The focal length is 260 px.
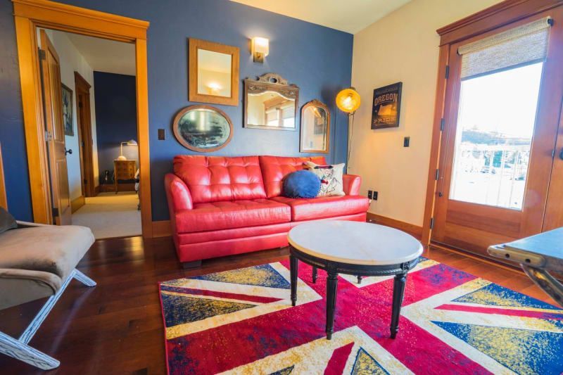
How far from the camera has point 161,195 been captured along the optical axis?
9.79ft

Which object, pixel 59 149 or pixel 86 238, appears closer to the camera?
pixel 86 238

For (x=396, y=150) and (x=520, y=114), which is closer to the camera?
(x=520, y=114)

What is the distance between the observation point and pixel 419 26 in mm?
3008

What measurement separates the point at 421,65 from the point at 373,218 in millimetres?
2034

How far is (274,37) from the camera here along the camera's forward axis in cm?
340

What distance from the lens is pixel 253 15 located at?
323cm

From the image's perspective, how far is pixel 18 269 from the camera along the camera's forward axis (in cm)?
114

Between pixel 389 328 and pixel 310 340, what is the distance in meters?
0.44

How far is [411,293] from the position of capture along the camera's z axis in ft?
5.76

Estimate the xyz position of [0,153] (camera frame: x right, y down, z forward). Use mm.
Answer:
(-2494, -300, 2275)

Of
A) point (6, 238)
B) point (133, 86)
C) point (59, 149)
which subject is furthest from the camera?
point (133, 86)

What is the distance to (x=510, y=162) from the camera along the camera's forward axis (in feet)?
7.54

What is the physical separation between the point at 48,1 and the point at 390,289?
380 cm

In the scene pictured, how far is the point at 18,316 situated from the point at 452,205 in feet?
11.8

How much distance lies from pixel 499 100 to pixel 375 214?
6.29ft

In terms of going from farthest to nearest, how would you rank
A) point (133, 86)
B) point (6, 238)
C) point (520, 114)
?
point (133, 86), point (520, 114), point (6, 238)

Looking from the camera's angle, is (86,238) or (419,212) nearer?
(86,238)

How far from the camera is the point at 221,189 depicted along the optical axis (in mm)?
2705

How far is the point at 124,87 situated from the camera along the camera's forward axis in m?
6.18

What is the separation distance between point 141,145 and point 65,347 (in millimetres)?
2060

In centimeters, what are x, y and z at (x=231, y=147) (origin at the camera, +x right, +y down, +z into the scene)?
(-64, -52, 330)

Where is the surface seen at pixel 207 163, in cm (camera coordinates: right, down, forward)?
(-82, -27, 285)
